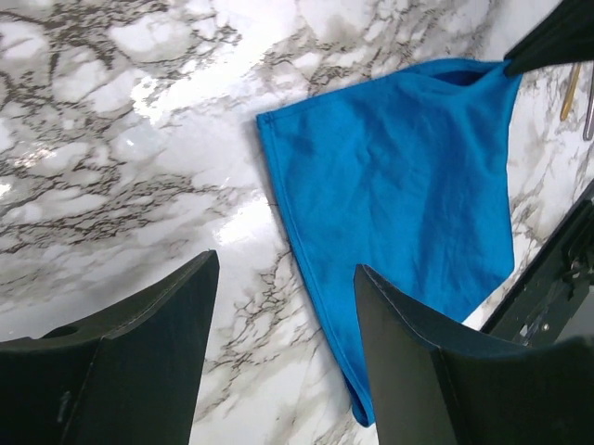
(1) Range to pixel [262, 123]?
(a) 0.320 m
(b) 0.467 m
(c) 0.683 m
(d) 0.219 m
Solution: d
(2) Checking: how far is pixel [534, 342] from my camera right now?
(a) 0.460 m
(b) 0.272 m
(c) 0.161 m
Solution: a
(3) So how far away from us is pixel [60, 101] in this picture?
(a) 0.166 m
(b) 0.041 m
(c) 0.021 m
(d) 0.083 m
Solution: a
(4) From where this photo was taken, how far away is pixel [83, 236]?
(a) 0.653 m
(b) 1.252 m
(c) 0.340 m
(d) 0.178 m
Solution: d
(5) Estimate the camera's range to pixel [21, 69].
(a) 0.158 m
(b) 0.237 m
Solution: a
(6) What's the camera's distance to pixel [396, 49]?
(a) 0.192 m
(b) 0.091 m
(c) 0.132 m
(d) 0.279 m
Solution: d
